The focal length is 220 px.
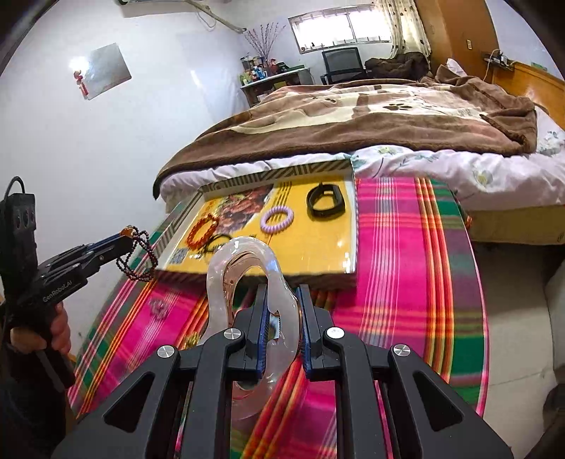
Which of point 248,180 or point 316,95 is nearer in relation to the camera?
point 248,180

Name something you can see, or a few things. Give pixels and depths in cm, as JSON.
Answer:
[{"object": "tray", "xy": [349, 218], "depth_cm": 28.8}]

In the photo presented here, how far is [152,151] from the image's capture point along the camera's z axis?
1.315 meters

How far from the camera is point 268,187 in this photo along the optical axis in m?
0.416

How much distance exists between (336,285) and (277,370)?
0.465 feet

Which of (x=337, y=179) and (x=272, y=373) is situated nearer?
(x=272, y=373)

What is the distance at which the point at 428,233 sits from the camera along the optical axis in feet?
0.747

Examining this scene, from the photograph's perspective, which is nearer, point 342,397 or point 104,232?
point 342,397

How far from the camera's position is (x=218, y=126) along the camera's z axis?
0.954m

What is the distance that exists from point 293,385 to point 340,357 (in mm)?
137

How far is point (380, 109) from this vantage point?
2.462 feet

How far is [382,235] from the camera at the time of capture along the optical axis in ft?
0.826

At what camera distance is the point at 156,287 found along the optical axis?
316 millimetres

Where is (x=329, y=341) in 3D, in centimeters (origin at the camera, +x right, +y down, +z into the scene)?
(1.8, 3.8, 7.1)

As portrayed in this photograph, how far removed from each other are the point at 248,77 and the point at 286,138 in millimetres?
2076

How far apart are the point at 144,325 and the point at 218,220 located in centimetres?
22.4

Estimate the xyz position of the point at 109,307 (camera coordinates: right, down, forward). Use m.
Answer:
(-0.342, 0.141, 0.318)

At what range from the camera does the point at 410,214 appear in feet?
0.850
